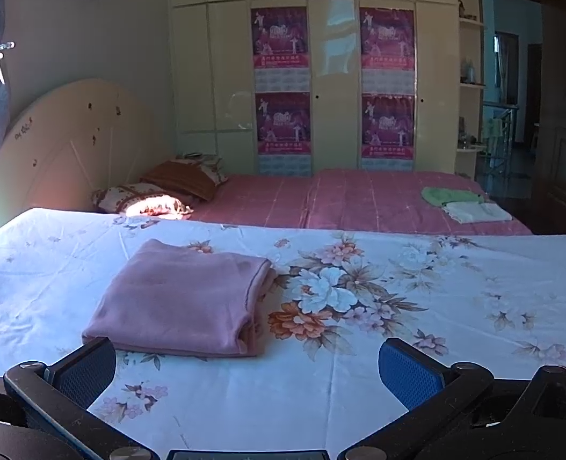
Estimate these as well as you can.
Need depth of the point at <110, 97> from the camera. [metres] 1.81 metres.
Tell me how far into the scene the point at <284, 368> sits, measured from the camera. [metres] 0.49 metres.
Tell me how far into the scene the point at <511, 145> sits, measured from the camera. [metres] 4.27 metres.
